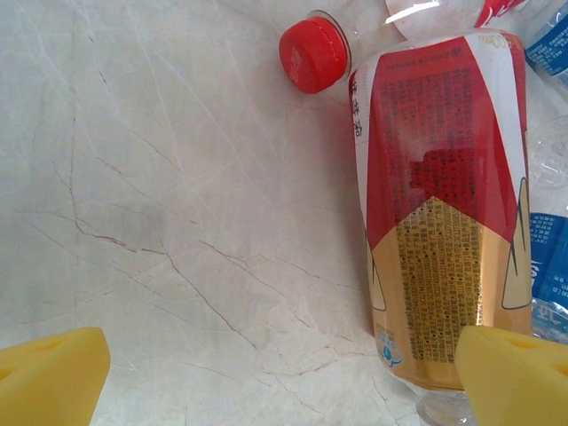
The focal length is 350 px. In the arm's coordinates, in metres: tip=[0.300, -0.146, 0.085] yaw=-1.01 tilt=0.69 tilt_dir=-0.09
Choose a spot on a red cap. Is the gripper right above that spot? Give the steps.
Red cap: at (314, 59)
Where the gripper would land: (212, 305)
Error right in the picture ≈ 0.032 m
Error up in the picture ≈ 0.103 m
Picture right, in the arm's axes = (cos(yaw), sin(yaw)) = (cos(-1.01), sin(-1.01)) = (0.532, -0.847)
Picture up, in the arm's axes = (-sin(yaw), cos(yaw)) = (0.847, 0.532)
Move = error right × picture right + error up × picture up = 0.032 × (0.532, -0.847) + 0.103 × (0.847, 0.532) = (0.104, 0.028) m
Target = tip + move = (0.300, -0.146) + (0.104, 0.028) = (0.404, -0.118) m
Length of the move = √(0.104² + 0.028²) = 0.108 m
Lined up (within 0.02 m)? 0.108 ≥ 0.02, so no
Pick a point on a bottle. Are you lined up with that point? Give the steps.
Bottle: at (438, 104)
Where the gripper would land: (212, 305)
Error right in the picture ≈ 0.065 m
Error up in the picture ≈ 0.077 m
Picture right, in the arm's axes = (cos(yaw), sin(yaw)) = (cos(-1.01), sin(-1.01)) = (0.532, -0.847)
Picture up, in the arm's axes = (-sin(yaw), cos(yaw)) = (0.847, 0.532)
Move = error right × picture right + error up × picture up = 0.065 × (0.532, -0.847) + 0.077 × (0.847, 0.532) = (0.100, -0.014) m
Target = tip + move = (0.300, -0.146) + (0.100, -0.014) = (0.400, -0.160) m
Length of the move = √(0.100² + (-0.014)²) = 0.101 m
Lined up (within 0.02 m)? 0.101 ≥ 0.02, so no
